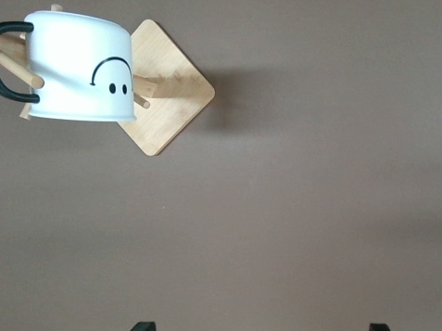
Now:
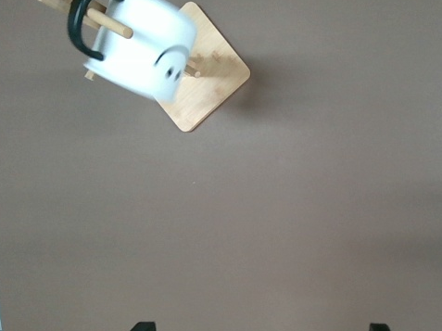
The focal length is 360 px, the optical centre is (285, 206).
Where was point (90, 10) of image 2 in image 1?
[0, 56]
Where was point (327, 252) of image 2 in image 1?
[304, 276]
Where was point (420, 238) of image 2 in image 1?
[400, 259]
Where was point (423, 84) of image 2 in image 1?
[398, 98]
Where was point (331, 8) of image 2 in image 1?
[296, 20]
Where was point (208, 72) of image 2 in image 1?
[170, 93]
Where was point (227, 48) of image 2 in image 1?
[189, 67]
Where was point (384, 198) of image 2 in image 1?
[361, 219]
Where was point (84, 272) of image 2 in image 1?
[58, 301]
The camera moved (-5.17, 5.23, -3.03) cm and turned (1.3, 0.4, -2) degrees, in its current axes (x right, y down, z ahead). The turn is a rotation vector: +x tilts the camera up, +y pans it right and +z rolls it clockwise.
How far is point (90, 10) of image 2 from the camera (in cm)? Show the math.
In image 1: (0, 56)
Lens distortion: small
Without the rotation = (0, 56) rotated by (-1.3, -0.4, 2) degrees = (4, 55)
Shift in x = 4 - 90 = -86 px
Pixels from centre = 4 - 285 = -281 px
Depth = (focal length * move right - pixels from centre * move ahead) / shift = (360 * (-5.17) - (-281) * (-3.03)) / (-86) = (-1861.2 - 851.43) / (-86) = -2712.63 / (-86) = 31.5 cm
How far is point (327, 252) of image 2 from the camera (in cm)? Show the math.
In image 1: (304, 276)
Lens distortion: small
Without the rotation = (304, 276) rotated by (-1.3, -0.4, 2) degrees = (299, 285)
Shift in y = 285 - 252 = 33 px
Pixels from centre = 285 - 206 = 79 px
Depth = (focal length * move down - pixels from centre * move ahead) / shift = (360 * 5.23 - 79 * (-3.03)) / 33 = (1882.8 - (-239.37)) / 33 = 2122.17 / 33 = 64.3 cm
